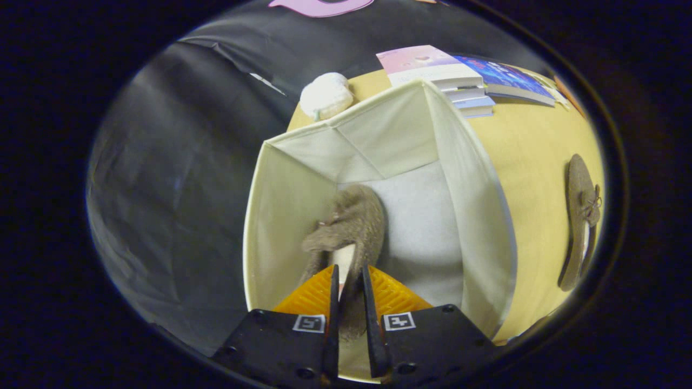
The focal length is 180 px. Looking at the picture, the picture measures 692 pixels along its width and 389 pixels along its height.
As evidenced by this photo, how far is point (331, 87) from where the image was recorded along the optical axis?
1.022ft

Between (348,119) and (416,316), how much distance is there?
165 mm

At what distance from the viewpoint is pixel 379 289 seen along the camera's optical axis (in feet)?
0.33

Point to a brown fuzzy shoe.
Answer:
(353, 221)

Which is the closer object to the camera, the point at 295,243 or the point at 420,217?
the point at 295,243

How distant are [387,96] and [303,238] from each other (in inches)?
7.26

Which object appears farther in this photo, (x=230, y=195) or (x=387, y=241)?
(x=230, y=195)

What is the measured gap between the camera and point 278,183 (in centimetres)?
17.5

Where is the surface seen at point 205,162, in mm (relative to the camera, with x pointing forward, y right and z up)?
(384, -438, 135)

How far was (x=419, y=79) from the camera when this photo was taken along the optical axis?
0.321 feet

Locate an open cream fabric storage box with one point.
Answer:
[476, 215]

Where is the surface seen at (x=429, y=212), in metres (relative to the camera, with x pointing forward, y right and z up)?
(0.212, 0.100, -0.016)

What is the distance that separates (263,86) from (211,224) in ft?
2.01

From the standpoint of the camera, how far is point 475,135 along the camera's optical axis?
0.07 meters

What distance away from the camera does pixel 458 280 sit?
0.553 feet

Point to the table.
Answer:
(535, 151)

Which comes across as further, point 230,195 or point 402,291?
point 230,195

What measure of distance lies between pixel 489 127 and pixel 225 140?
68.7 cm

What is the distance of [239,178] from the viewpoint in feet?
1.61

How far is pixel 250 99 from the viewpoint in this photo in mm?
465
